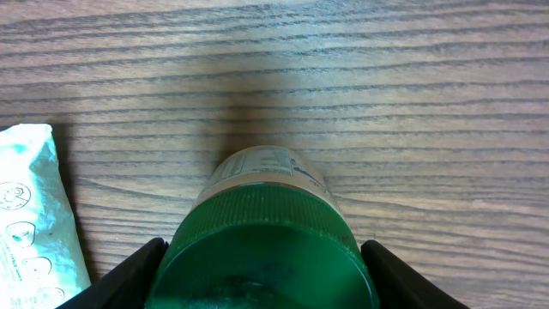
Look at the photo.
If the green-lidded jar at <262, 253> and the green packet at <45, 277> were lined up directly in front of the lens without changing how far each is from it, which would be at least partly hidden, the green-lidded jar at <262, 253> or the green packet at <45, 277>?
The green packet

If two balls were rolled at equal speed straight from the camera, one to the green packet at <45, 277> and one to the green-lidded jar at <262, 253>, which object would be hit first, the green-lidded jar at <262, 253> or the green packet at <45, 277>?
The green-lidded jar

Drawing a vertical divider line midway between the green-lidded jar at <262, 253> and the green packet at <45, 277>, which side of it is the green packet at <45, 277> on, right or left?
Left

